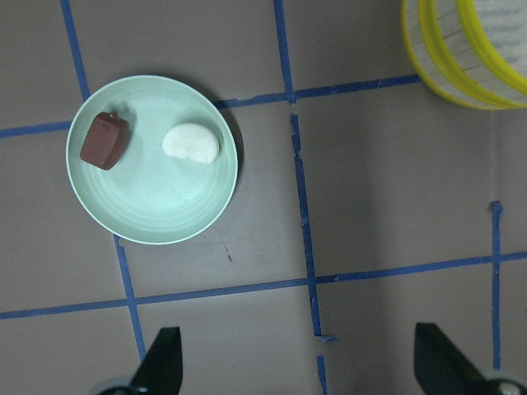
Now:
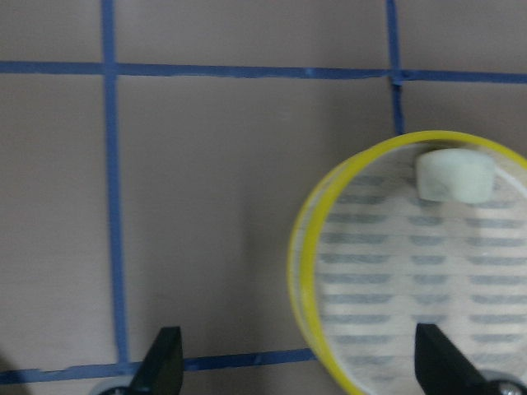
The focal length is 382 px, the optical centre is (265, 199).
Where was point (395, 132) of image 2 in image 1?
out of view
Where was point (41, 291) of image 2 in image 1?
[235, 45]
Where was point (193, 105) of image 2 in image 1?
out of view
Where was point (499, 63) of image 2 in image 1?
out of view
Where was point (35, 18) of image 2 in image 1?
out of view
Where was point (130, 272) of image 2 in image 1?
[292, 26]
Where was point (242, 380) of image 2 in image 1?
[374, 98]
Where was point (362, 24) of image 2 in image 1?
out of view
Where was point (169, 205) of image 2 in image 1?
out of view
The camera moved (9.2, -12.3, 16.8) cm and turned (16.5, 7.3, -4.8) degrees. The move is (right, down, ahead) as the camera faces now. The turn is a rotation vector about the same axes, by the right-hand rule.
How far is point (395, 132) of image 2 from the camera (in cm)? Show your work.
Same point in image 1: out of view, so can't triangulate
Estimated depth ≈ 33.9 cm
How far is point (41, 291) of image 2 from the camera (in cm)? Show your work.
Same point in image 1: (235, 45)
Lens distortion: small
With the camera's turn undone = (235, 45) rotated by (-16.5, -7.3, 4.8) degrees = (197, 157)
Parallax in x = 197 − 41 = 156 px
Pixels from centre = 197 − 265 = -68 px
Depth = (focal length × move right − pixels from centre × move ahead) ÷ parallax = (382 × 9.2 − (-68) × 16.8) ÷ 156 = (3514.4 − (-1142.4)) ÷ 156 = 4656.8 ÷ 156 = 29.9 cm
